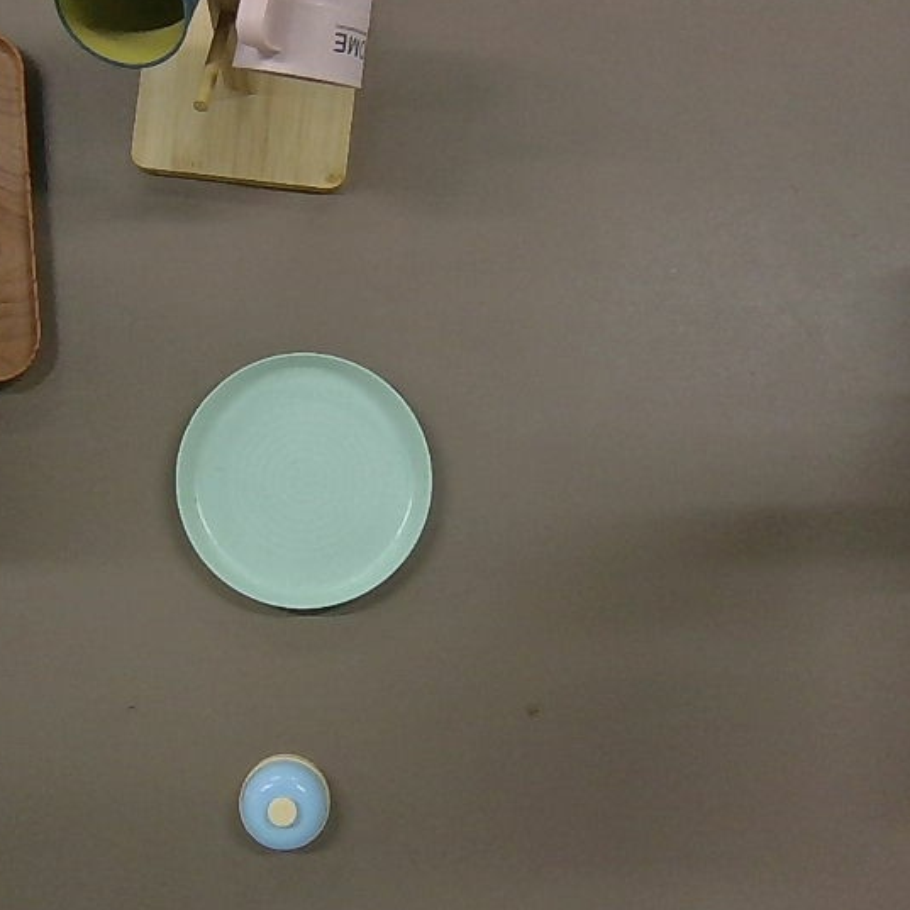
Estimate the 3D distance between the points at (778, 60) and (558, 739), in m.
0.537
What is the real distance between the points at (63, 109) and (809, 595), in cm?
66.1
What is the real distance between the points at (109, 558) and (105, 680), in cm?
8.8
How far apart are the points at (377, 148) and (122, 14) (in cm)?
22.3
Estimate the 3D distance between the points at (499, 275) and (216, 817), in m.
0.447
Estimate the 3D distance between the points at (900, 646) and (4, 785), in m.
0.656
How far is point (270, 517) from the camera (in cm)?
84.8
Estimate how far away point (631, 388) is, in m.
0.855
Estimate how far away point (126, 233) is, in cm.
87.1
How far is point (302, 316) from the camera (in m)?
0.859
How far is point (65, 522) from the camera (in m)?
0.848
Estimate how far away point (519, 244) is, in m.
0.870
